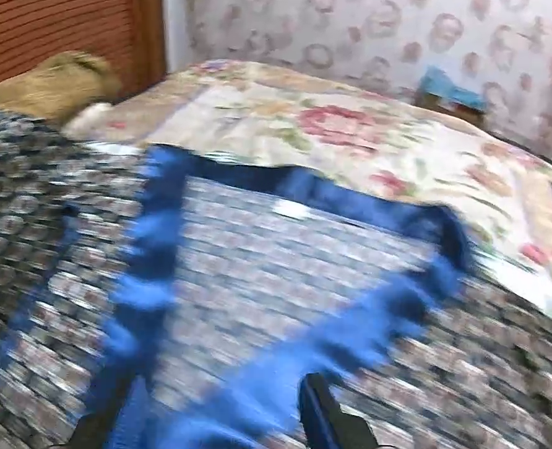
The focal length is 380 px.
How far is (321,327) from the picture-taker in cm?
18.3

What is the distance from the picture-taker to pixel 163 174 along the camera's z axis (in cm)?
26.4

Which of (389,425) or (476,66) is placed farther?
(476,66)

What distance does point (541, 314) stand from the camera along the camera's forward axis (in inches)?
7.99

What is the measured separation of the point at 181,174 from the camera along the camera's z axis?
27.0cm

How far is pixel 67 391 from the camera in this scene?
0.455 ft

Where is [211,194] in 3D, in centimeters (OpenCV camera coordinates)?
(-4.3, -2.1, 25.9)

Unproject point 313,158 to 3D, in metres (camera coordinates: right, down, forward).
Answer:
(0.090, -0.157, 0.896)

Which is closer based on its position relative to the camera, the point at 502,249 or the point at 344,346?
the point at 344,346

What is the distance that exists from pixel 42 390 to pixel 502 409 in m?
0.220

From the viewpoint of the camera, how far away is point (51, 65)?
288 millimetres

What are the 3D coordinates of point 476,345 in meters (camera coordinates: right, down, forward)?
(0.108, 0.058, 0.175)

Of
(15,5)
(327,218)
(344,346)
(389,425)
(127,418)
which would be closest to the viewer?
(127,418)

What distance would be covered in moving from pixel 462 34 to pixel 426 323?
1.889 meters

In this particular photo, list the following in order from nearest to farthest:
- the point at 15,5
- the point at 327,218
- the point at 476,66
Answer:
1. the point at 327,218
2. the point at 15,5
3. the point at 476,66

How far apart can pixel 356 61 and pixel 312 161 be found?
47.68 inches

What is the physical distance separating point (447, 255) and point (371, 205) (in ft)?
0.217

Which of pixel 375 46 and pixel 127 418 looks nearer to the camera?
pixel 127 418

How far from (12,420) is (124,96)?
3.916 feet

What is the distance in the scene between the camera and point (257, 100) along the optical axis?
3.832 ft

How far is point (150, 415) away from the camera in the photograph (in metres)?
0.138

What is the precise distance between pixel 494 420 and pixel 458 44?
1.922 metres

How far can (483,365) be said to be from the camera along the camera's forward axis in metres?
0.167
